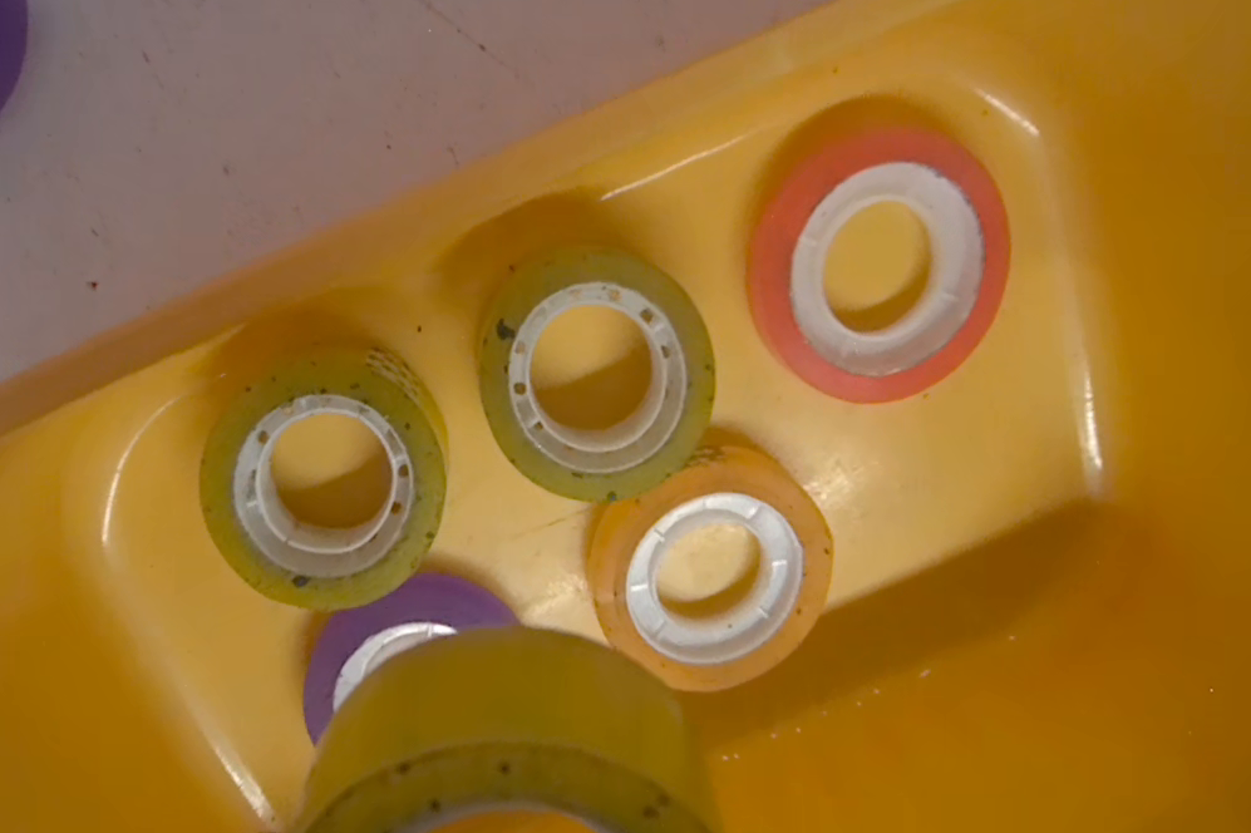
Rejecting the object shown higher in the frame, which of the amber roll located at (732,472) or the thin coral roll located at (771,272) would be chosen?
Answer: the amber roll
If the image is revealed gradually from the bottom up, which of the amber roll located at (732,472) or the thin coral roll located at (771,272) appears last?
Answer: the thin coral roll
